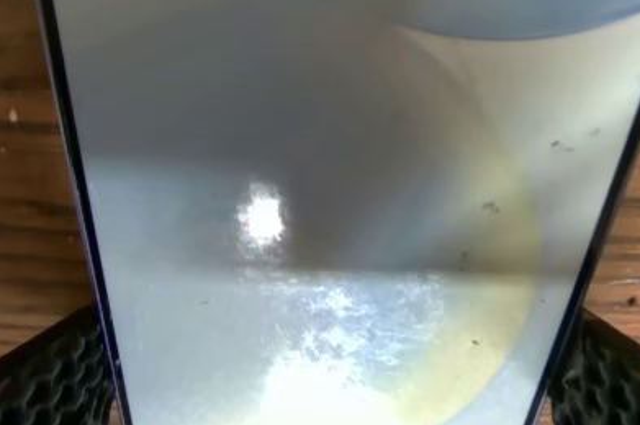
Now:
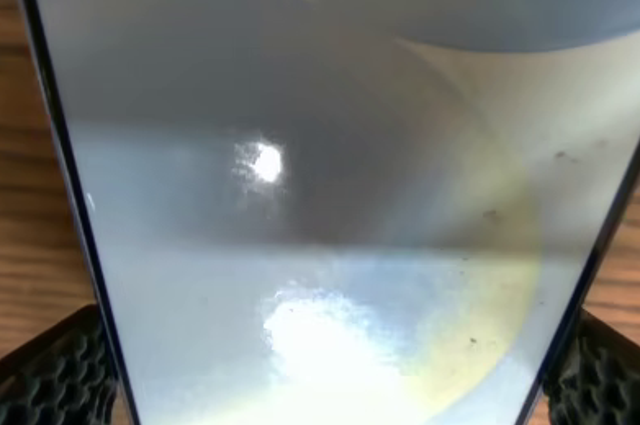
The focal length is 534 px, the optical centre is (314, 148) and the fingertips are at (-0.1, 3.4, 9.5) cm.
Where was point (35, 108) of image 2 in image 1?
[1, 178]
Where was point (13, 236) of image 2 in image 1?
out of view
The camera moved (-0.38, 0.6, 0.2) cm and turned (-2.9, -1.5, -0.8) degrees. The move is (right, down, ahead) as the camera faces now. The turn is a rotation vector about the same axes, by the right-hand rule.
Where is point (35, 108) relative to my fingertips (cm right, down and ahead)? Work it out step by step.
Match in image 1: (1, 178)
Lens distortion: small
Without the rotation = (1, 178) rotated by (2.9, 1.5, 0.8) degrees = (20, 146)
Shift in y = 146 - 108 = 38 px
Pixels from centre = 146 - 148 = -2 px
Depth = (focal length * move down - pixels from centre * move ahead) / shift = (534 * 0.6 - (-2) * 0.2) / 38 = (320.4 - (-0.4)) / 38 = 320.8 / 38 = 8.4 cm
Right of the camera = (x - centre x) * depth / focal length = (35 - 314) * 8.4 / 534 = -4.4 cm
Down from the camera = (y - centre y) * depth / focal length = (108 - 148) * 8.4 / 534 = -0.6 cm
From the fingertips = (right, down, depth) - fingertips = (-4.4, -0.6, 8.4) - (-0.1, 3.4, 9.5) = (-4.3, -4.0, -1.1) cm
Would the fingertips close on that exact spot? no
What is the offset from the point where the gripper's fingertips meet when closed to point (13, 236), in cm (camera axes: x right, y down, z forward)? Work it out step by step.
Match in image 1: out of view, so can't triangulate
Depth ~ 9.3 cm
Right of the camera = (x - centre x) * depth / focal length = (13 - 314) * 9.3 / 534 = -5.2 cm
Down from the camera = (y - centre y) * depth / focal length = (236 - 148) * 9.3 / 534 = 1.5 cm
From the fingertips = (right, down, depth) - fingertips = (-5.2, 1.5, 9.3) - (-0.1, 3.4, 9.5) = (-5.1, -1.9, -0.2) cm
Would the fingertips close on that exact spot? no
